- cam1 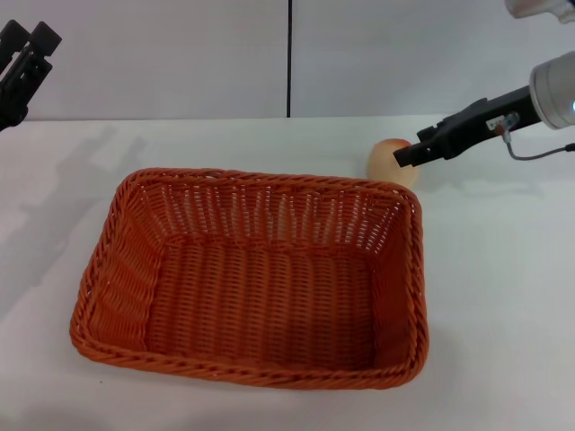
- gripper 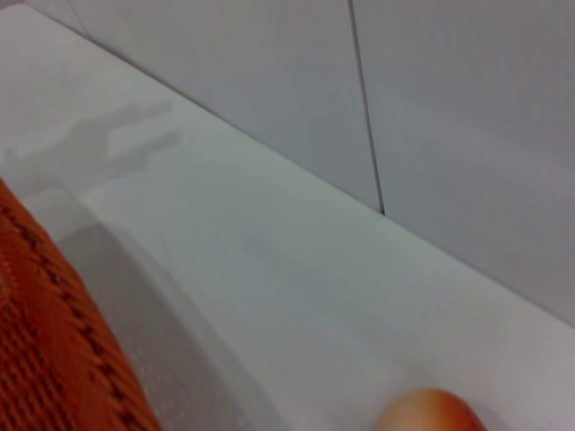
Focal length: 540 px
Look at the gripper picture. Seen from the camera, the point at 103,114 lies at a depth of 21.5 in.
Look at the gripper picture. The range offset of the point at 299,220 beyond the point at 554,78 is 7.4 in.
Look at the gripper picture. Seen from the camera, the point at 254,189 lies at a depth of 17.0 in.
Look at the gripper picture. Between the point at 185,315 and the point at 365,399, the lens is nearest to the point at 365,399.
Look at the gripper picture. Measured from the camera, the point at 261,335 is 13.6 in away.
